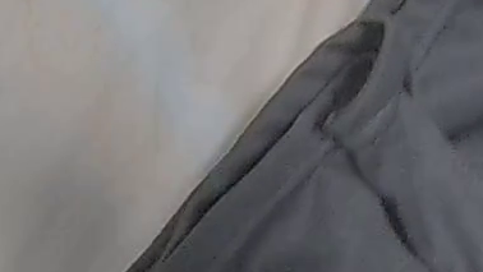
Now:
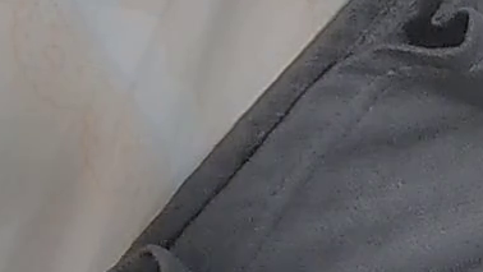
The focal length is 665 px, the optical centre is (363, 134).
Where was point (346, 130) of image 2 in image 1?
out of view
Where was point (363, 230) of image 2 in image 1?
out of view
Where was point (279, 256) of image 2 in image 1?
[439, 65]
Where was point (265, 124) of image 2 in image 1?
out of view
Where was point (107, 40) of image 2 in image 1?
out of view
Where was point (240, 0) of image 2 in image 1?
out of view
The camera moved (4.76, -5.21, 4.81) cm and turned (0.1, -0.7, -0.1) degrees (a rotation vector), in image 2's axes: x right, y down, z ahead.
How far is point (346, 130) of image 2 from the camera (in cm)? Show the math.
In image 1: out of view, so can't triangulate
Depth ≈ 18.1 cm
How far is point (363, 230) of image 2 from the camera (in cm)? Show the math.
In image 1: out of view, so can't triangulate
Depth ≈ 17.8 cm
